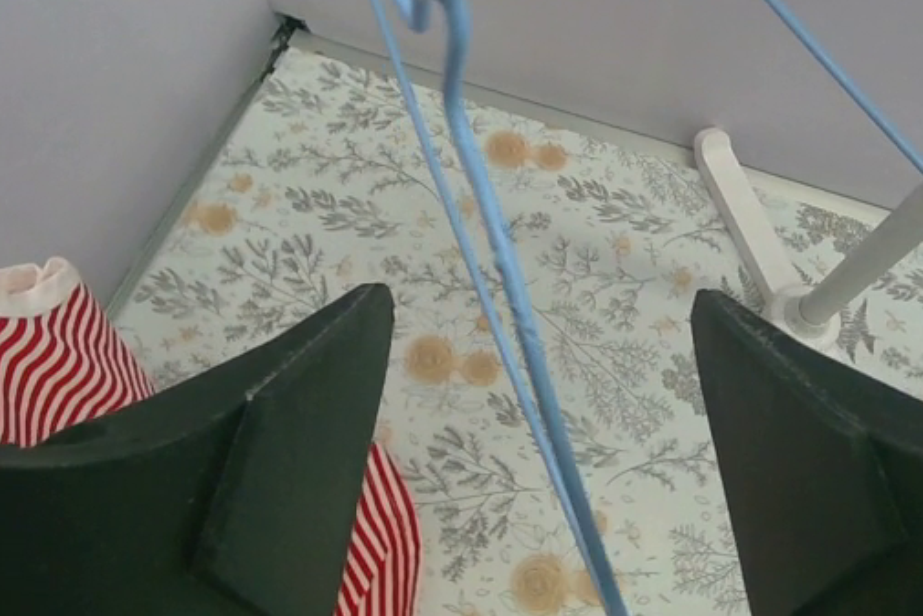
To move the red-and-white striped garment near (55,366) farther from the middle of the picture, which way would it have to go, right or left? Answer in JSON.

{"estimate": "left"}

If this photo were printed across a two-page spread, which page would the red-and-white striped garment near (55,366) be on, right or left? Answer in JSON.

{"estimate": "left"}

